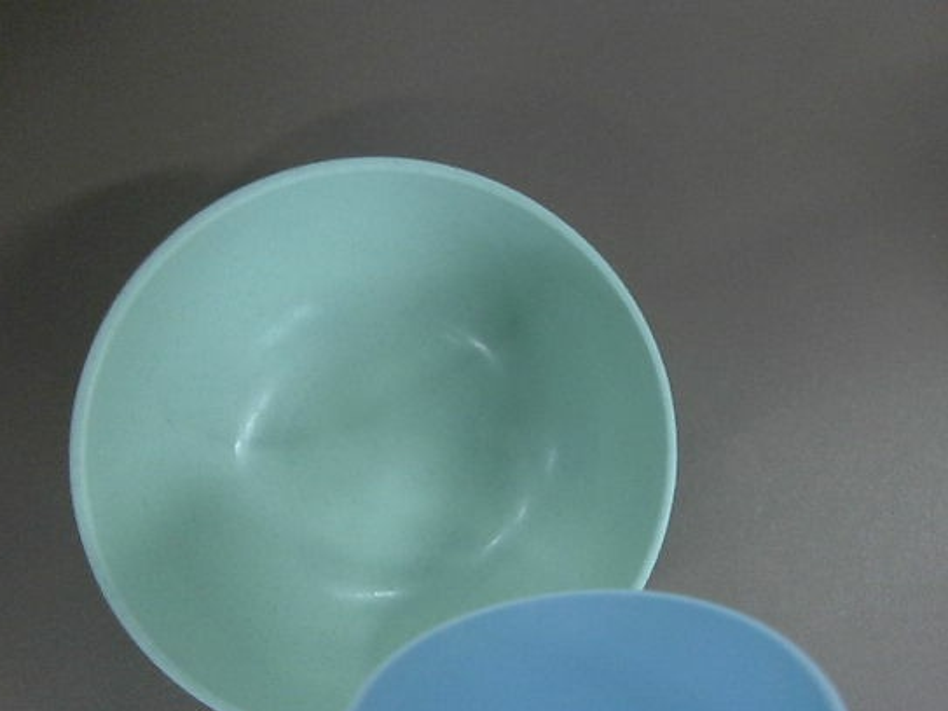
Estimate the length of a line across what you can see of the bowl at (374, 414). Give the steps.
Physical size ≈ 13.7 cm
Opposite edges: (90, 563), (625, 294)
Size in pixels = sqrt((625 - 90)^2 + (563 - 294)^2) = 599 px
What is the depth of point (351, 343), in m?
0.231
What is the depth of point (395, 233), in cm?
21.1
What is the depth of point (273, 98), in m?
0.236
